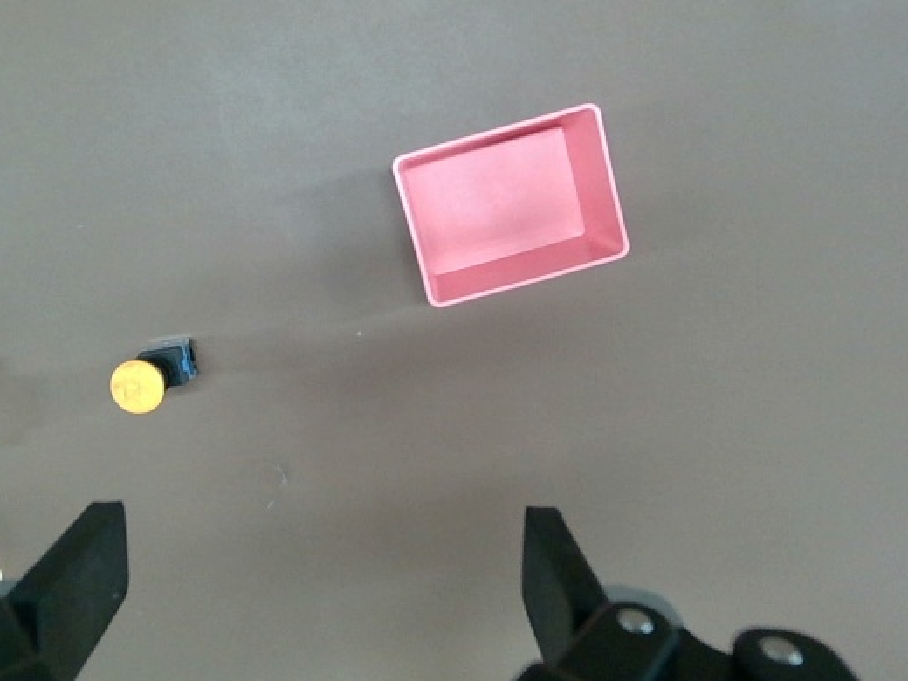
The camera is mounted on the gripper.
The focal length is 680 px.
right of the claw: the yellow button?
No.
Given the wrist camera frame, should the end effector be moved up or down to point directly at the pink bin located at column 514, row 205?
Up.
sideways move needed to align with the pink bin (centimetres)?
Should be 12.2 centimeters right.
